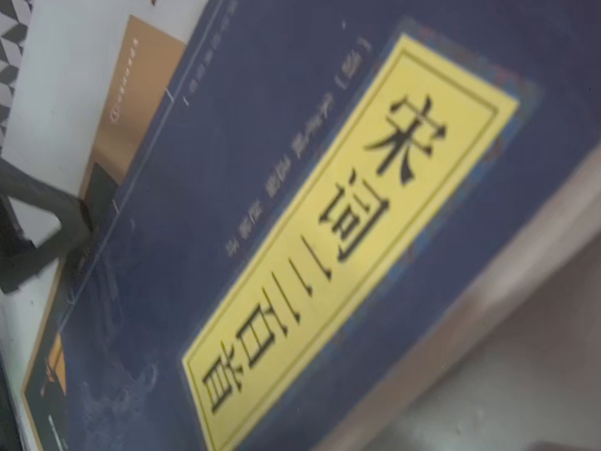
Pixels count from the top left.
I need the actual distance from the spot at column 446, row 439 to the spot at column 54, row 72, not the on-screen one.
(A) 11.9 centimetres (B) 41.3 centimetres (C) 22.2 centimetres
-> (B)
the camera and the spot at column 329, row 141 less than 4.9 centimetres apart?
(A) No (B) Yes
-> (A)
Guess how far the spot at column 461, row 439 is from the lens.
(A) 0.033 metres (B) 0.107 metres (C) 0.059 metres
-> (B)
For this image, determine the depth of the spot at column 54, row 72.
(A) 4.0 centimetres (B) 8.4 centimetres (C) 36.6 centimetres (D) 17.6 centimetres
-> (C)
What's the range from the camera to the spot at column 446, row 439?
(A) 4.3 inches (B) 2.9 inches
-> (A)
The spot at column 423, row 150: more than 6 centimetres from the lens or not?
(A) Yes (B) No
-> (A)
